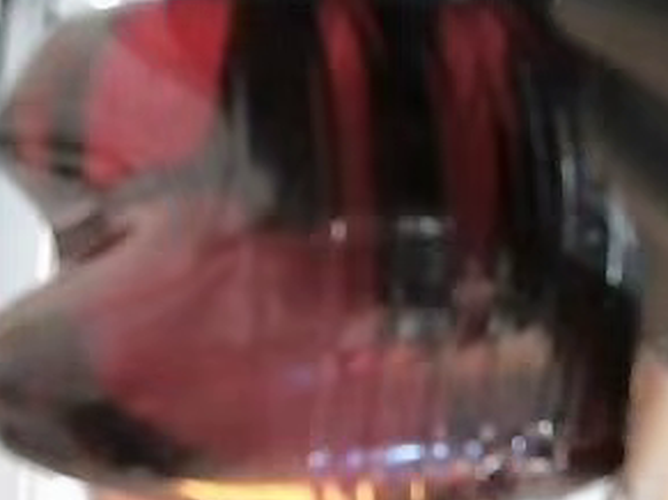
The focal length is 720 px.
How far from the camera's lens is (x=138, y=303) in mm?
98

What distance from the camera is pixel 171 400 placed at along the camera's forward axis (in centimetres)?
9.3

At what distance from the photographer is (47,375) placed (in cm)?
10.0

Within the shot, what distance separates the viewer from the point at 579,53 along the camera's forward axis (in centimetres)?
8.8

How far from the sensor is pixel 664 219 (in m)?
0.066

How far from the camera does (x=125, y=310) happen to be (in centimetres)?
9.8

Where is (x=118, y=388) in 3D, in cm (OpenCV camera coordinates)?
(-2.7, 1.8, 9.5)

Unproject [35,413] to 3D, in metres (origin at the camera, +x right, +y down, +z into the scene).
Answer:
(-0.038, 0.022, 0.100)

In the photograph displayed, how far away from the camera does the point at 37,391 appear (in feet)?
0.328

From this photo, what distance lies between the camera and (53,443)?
0.324 ft

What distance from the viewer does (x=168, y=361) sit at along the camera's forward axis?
0.308 feet
